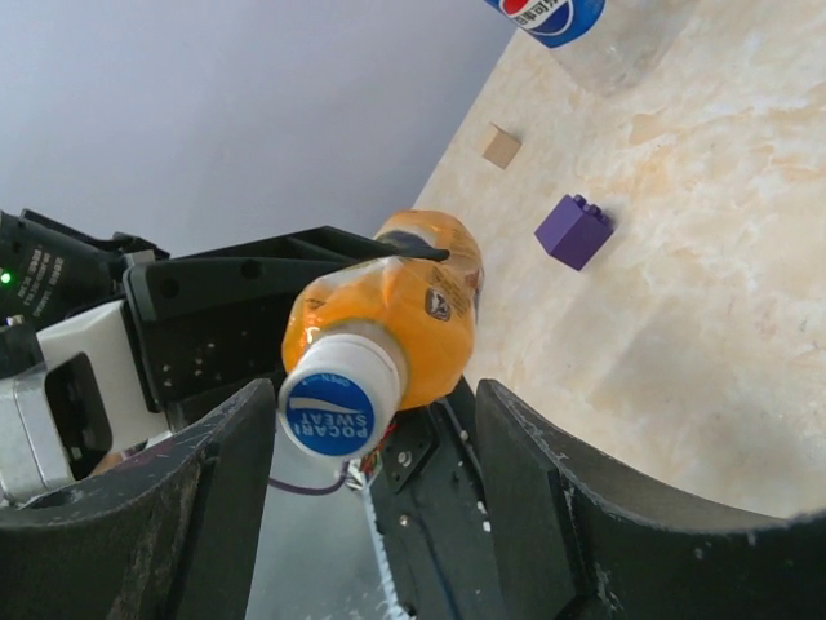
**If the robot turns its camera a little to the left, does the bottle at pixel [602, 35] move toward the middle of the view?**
No

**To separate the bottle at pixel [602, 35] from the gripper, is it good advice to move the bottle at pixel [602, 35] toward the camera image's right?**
Yes

